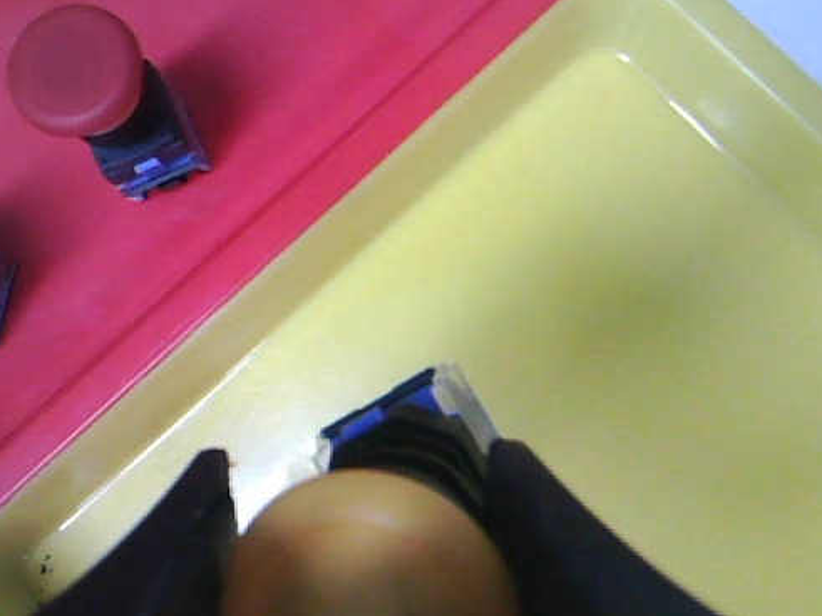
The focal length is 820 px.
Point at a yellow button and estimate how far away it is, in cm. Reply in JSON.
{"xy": [374, 581], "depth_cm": 9.0}
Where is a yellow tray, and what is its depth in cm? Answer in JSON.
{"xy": [698, 288], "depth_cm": 28.7}
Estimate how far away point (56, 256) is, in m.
0.309
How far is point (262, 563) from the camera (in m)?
0.093
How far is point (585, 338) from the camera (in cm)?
28.6
